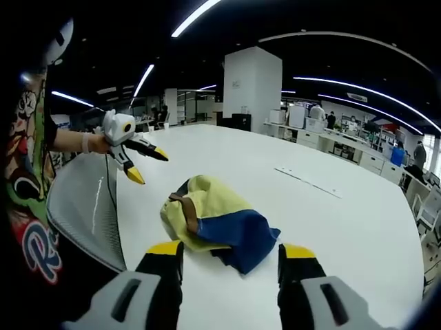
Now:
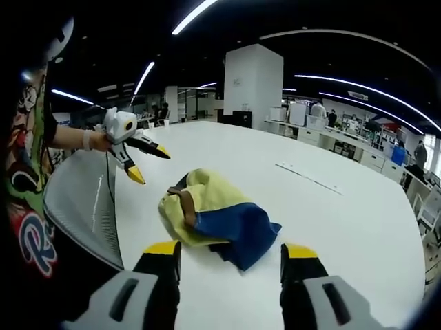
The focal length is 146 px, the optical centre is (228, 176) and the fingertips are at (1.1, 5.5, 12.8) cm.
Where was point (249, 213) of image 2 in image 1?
[249, 219]
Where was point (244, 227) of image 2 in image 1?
[245, 233]
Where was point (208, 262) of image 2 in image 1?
[210, 266]
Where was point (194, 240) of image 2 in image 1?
[197, 245]
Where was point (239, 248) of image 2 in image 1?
[240, 253]
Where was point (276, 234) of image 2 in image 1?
[275, 240]
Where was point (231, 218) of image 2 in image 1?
[232, 224]
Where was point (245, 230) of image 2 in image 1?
[246, 236]
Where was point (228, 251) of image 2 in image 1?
[229, 256]
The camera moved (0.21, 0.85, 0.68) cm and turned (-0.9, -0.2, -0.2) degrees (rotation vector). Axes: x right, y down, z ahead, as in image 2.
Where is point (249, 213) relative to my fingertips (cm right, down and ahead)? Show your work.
Same point in image 1: (249, 219)
Lens distortion: small
Corrected for the turn = (249, 219) rotated by (0.9, 0.2, 0.2) degrees = (249, 217)
Shift in y = 217 − 213 = 4 px, too small to triangulate
Depth by eye ≈ 21.1 cm
Right of the camera ≈ 3.0 cm
Down from the camera ≈ 5.6 cm
From the fingertips = (right, down, depth) − fingertips = (3.0, 5.6, 21.1) − (1.1, 5.5, 12.8) = (1.9, 0.1, 8.3) cm
Between the fingers? no
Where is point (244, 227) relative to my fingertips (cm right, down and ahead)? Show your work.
Same point in image 1: (245, 233)
Lens distortion: small
Corrected for the turn = (245, 233) rotated by (0.9, 0.2, 0.2) degrees = (245, 230)
Shift in y = 230 − 227 = 3 px, too small to triangulate
Depth by eye ≈ 20.3 cm
Right of the camera ≈ 2.3 cm
Down from the camera ≈ 7.6 cm
From the fingertips = (right, down, depth) − fingertips = (2.3, 7.6, 20.3) − (1.1, 5.5, 12.8) = (1.2, 2.1, 7.5) cm
Between the fingers? no
